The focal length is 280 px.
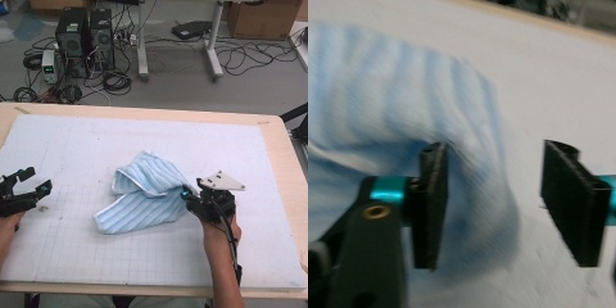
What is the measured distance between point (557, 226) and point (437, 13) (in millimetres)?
353

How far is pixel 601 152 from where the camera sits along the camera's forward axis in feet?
0.695

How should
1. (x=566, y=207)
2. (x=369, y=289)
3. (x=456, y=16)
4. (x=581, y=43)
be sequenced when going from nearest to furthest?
(x=369, y=289)
(x=566, y=207)
(x=581, y=43)
(x=456, y=16)

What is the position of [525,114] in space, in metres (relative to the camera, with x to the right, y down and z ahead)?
(0.054, -0.033, 0.237)

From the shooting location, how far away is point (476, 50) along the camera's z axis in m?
0.306

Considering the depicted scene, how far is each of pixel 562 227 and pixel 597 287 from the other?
0.283 feet

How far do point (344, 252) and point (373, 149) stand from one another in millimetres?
135

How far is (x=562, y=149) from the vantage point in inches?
3.73

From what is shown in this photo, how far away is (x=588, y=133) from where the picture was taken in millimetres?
226

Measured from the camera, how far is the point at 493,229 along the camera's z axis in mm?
159

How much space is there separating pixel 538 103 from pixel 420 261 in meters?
0.203

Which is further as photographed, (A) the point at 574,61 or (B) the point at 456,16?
(B) the point at 456,16

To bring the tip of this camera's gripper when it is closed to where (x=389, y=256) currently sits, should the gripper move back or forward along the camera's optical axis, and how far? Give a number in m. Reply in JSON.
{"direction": "back", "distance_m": 0.058}

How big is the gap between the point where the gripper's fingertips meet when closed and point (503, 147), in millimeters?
102

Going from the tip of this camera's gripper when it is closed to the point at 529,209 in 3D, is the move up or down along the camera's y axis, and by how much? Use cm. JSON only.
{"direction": "down", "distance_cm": 2.9}

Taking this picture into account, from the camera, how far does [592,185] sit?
2.89 inches

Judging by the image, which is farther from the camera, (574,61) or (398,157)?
(574,61)

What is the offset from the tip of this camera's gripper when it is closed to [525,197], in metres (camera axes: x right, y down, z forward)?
(0.031, 0.022, 0.071)

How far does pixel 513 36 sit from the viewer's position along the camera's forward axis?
1.088 feet

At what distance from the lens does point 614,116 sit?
0.788 ft

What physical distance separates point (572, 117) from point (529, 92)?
0.046 meters

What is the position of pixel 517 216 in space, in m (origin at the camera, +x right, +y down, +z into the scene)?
(0.035, 0.039, 0.173)

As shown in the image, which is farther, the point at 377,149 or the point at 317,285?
the point at 377,149

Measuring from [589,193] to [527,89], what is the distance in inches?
8.05

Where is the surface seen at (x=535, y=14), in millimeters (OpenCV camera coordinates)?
(417, -786, 1559)

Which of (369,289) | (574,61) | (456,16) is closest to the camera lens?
(369,289)

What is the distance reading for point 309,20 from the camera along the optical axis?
0.340 meters
